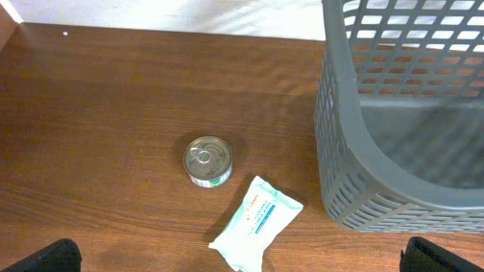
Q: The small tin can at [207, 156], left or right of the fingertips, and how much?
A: 6.9 centimetres to the left
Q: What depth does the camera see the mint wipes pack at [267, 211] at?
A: roughly 44.9 centimetres
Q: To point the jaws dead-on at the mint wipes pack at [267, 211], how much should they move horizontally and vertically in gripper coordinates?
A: 2.2 centimetres to the right, 21.1 centimetres down
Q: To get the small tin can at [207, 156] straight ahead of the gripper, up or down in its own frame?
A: down
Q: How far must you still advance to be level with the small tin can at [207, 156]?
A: roughly 35.8 centimetres
